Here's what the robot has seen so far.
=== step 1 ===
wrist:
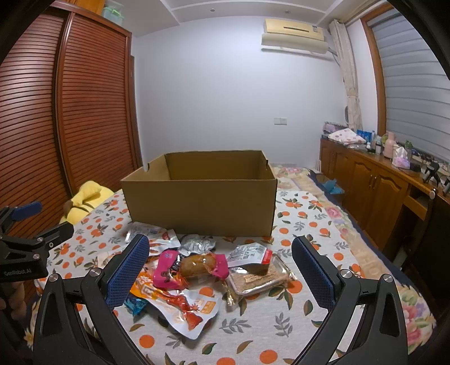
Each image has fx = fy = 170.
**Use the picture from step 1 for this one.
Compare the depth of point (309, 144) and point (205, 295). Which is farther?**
point (309, 144)

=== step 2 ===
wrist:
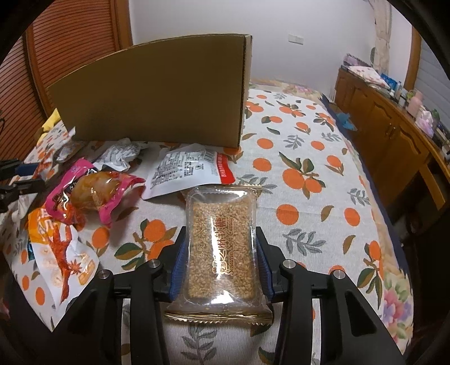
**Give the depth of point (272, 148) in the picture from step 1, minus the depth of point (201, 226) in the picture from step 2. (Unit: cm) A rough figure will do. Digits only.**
208

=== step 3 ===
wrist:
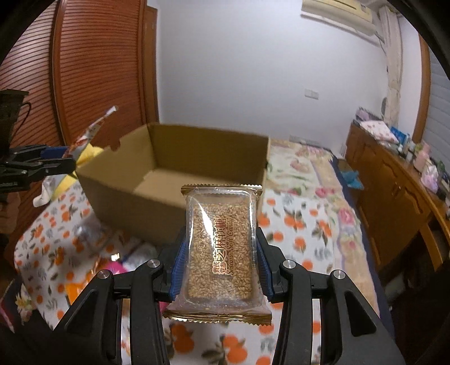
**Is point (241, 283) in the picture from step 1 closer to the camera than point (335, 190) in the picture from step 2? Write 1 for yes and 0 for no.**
0

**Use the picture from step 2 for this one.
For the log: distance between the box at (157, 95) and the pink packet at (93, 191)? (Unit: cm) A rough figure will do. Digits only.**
11

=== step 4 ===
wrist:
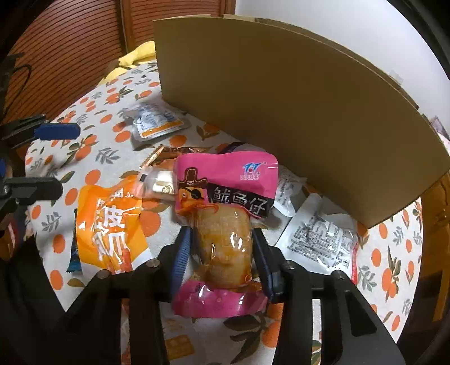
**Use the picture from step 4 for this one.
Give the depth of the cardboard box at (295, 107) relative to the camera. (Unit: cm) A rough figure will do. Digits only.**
11

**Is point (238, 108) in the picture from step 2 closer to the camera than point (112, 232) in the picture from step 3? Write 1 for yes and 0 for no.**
1

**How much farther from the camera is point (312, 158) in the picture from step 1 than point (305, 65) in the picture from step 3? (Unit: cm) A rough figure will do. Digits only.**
77

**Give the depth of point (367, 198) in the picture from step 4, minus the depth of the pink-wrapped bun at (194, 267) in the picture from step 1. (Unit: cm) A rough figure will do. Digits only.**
-12

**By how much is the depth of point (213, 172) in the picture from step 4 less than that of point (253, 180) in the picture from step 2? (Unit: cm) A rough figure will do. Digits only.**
5

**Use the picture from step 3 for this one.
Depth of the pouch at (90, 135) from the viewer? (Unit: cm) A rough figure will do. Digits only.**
16

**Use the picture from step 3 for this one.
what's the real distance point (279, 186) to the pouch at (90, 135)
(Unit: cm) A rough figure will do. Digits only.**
85

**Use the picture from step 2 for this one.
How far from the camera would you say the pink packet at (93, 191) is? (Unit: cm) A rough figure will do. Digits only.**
12

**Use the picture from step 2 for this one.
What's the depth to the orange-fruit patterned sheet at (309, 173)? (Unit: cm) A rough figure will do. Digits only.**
17

